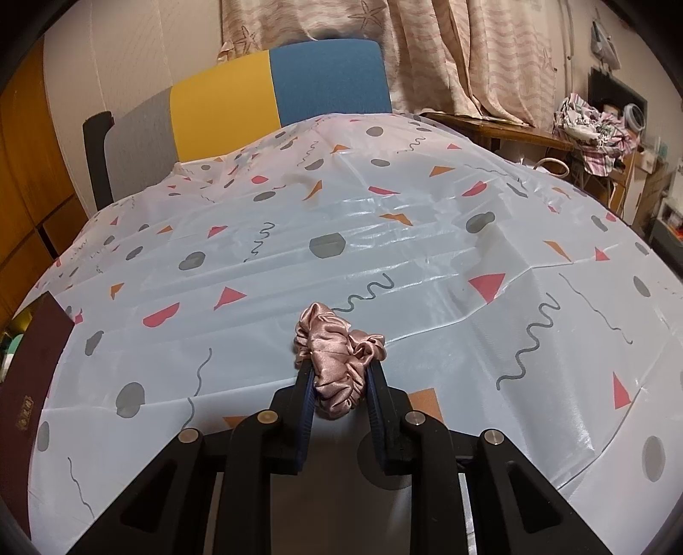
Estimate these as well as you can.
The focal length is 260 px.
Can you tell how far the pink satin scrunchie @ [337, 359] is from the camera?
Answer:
approximately 4.2 in
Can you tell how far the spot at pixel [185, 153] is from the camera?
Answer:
approximately 27.1 in
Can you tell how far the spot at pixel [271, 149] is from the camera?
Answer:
approximately 21.2 in
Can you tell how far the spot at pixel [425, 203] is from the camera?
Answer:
approximately 9.9 in
